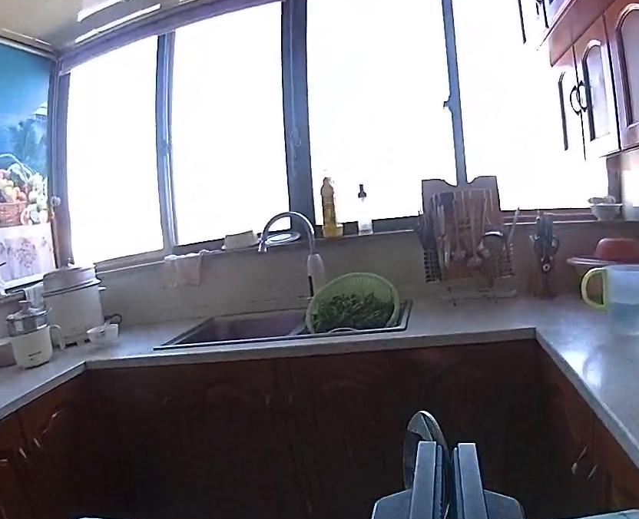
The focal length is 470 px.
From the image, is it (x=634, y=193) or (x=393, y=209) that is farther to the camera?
(x=393, y=209)

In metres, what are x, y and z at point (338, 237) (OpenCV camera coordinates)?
(0.072, -0.084, 1.839)

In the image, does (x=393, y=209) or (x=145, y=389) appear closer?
(x=145, y=389)

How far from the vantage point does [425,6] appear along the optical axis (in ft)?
6.403

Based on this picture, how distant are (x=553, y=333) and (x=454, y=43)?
1.517 m

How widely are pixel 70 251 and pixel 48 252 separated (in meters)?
0.127

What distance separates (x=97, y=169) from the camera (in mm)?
2221

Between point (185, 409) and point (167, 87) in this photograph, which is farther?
point (167, 87)

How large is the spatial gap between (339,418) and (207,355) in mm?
404

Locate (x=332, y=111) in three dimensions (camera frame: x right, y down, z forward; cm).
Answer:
(3.5, -66.2, 205.9)

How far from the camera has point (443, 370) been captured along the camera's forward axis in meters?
1.132

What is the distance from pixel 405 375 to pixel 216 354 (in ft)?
1.706

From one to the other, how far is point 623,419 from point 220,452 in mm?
1125

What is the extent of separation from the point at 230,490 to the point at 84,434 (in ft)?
1.692

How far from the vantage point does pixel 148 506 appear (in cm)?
140.1

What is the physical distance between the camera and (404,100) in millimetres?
2006

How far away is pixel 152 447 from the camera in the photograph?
4.467ft

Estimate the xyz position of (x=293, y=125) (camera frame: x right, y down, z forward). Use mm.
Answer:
(-138, -597, 2068)

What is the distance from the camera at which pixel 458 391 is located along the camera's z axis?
3.703 feet

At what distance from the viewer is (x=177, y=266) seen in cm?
196.7

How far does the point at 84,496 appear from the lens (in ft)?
4.107
